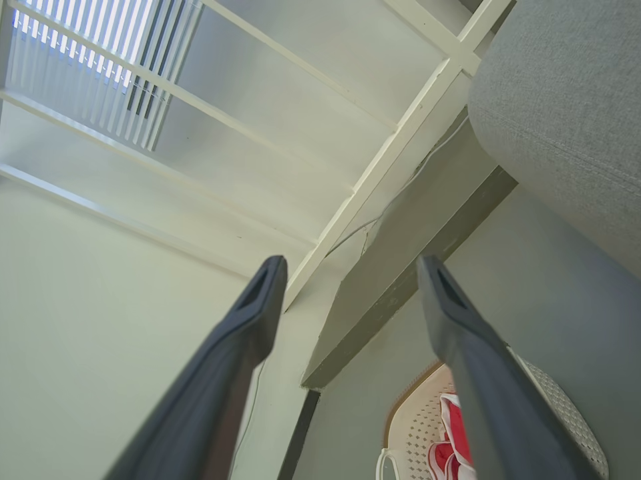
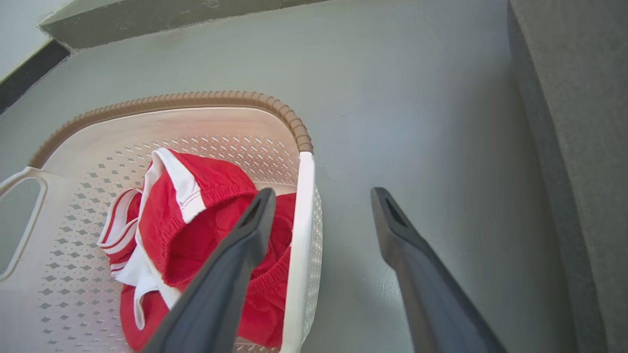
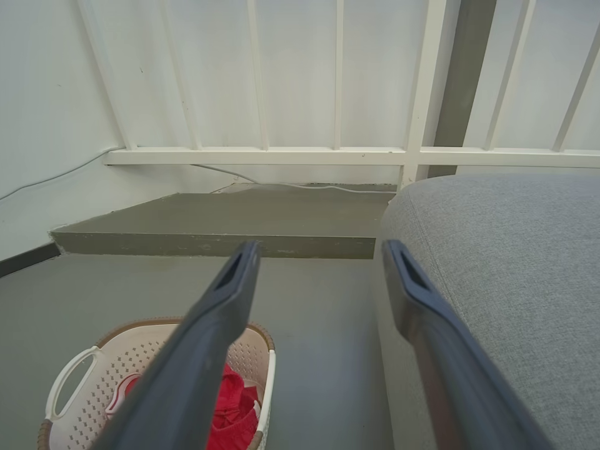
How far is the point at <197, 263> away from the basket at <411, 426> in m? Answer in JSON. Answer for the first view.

{"answer_m": 0.742}

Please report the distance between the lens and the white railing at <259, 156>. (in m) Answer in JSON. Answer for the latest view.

{"answer_m": 0.845}

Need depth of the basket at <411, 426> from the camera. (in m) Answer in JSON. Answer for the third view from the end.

{"answer_m": 0.545}

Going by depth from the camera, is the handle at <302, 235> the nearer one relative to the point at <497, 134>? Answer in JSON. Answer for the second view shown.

{"answer": true}

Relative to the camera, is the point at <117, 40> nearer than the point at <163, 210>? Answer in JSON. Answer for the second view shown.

{"answer": false}

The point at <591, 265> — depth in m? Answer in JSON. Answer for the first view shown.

{"answer_m": 0.478}

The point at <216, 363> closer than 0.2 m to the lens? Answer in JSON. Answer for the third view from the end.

{"answer": true}

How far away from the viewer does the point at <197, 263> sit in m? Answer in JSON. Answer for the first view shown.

{"answer_m": 1.008}

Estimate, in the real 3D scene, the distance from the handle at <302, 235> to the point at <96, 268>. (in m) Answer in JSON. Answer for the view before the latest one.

{"answer_m": 0.292}

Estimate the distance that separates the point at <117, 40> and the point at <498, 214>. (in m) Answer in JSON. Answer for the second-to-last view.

{"answer_m": 0.811}

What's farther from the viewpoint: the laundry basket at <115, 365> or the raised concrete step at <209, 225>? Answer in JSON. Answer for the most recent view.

{"answer": "raised concrete step"}

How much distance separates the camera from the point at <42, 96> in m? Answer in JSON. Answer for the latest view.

{"answer_m": 0.746}

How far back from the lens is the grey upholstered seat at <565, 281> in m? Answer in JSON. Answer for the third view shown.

{"answer_m": 0.262}

